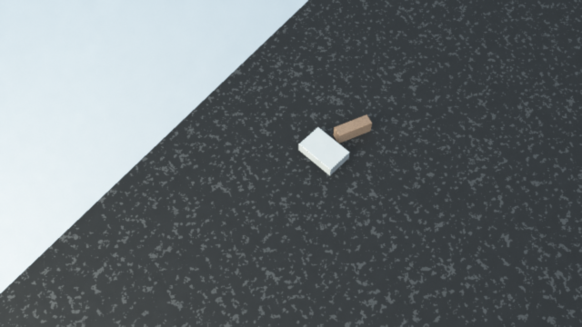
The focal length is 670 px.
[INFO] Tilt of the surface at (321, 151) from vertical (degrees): 90
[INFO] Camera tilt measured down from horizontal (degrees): 60
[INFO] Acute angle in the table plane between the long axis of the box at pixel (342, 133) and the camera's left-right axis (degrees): 25
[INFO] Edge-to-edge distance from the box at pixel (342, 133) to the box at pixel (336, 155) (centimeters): 0.8
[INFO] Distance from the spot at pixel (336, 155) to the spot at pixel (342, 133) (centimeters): 3.9
